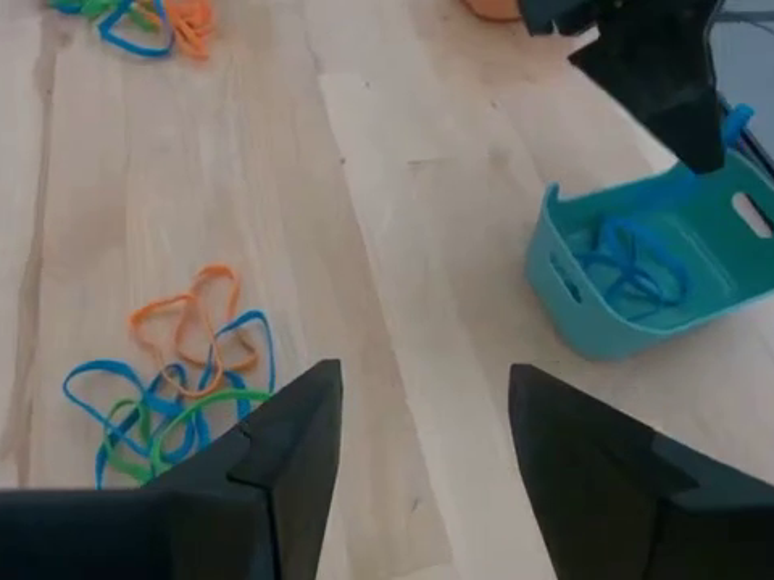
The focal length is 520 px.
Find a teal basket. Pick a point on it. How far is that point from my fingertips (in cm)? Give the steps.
Where the fingertips would meet: pixel (433, 380), depth ≈ 10.9 cm
Teal basket: pixel (739, 263), depth ≈ 33.6 cm
Ahead = object depth − fingertip depth = 33.6 − 10.9 = 22.7 cm
Right of the fingertips ≈ 22.2 cm
Down from the fingertips ≈ -3.7 cm
Total distance = √(ahead² + right² + down²) = √(22.7² + 22.2² + (-3.7)²) = 32.0 cm
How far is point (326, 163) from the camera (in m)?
0.36
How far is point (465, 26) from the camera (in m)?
0.46
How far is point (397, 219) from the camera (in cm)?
34.2
